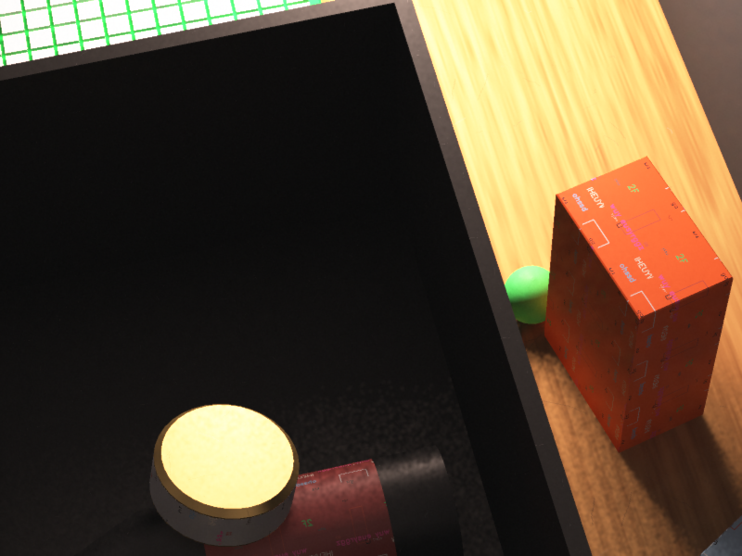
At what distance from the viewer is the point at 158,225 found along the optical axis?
136.4 centimetres

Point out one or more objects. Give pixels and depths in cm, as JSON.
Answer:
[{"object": "box", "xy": [634, 302], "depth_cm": 117.6}]

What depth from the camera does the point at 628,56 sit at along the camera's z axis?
4.870 ft

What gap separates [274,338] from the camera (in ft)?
4.455

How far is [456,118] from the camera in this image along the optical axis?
1458 mm

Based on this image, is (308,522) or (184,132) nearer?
(308,522)

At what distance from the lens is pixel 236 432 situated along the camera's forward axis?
1193mm

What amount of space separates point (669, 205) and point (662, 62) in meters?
0.293

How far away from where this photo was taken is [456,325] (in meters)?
1.259

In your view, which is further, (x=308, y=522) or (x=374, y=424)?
(x=374, y=424)

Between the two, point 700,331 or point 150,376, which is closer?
point 700,331

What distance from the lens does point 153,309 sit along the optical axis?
1.374 m

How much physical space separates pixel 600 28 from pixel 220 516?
1.760ft

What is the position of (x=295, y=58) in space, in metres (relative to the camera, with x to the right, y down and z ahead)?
(-0.047, -0.135, 1.254)

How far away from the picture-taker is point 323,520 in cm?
120.1

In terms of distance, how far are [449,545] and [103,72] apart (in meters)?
0.351

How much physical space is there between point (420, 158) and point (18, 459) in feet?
1.069

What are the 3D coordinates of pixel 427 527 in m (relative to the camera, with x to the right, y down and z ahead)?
(0.033, 0.148, 1.205)
